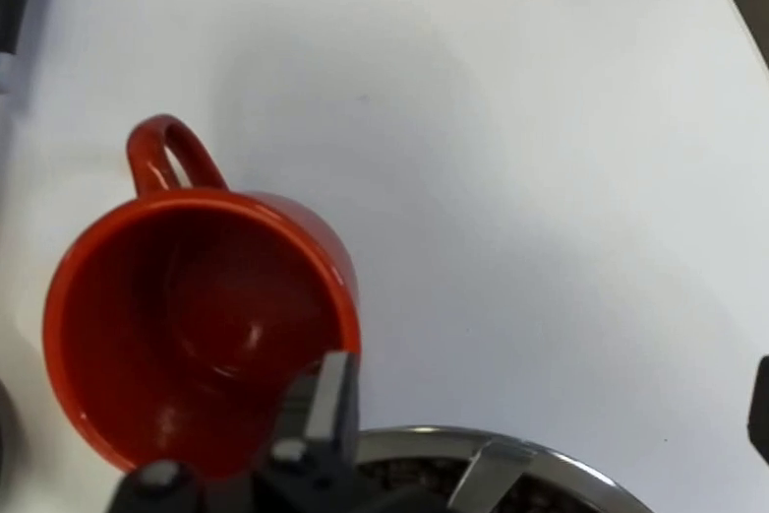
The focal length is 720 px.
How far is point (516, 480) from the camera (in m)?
0.283
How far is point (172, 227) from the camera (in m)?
0.278
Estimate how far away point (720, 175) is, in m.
0.277
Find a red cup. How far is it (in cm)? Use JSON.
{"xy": [200, 327], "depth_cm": 28.7}
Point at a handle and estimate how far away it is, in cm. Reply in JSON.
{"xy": [488, 482], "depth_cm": 28.2}
